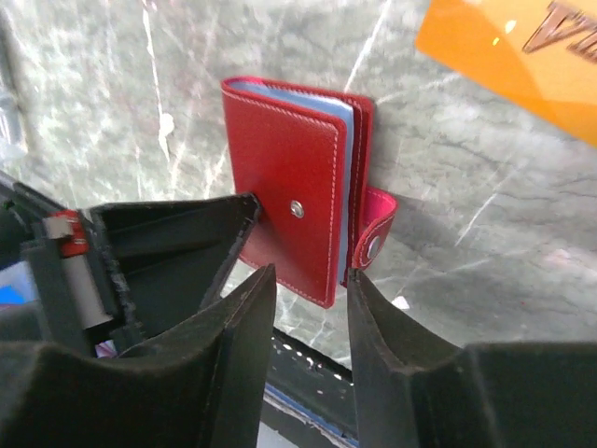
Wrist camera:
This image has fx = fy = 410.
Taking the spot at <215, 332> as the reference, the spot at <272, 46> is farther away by 101 millimetres.
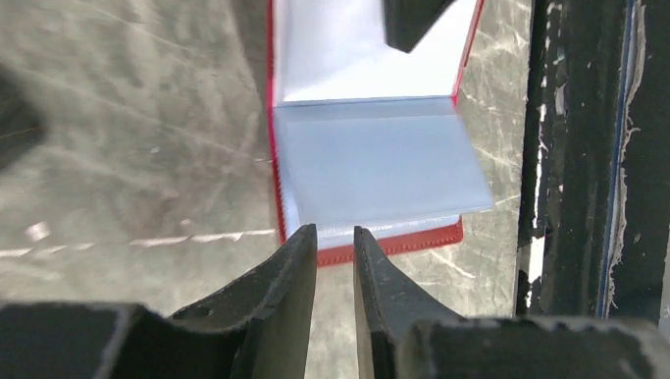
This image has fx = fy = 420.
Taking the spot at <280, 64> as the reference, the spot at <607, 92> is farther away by 76 millimetres.
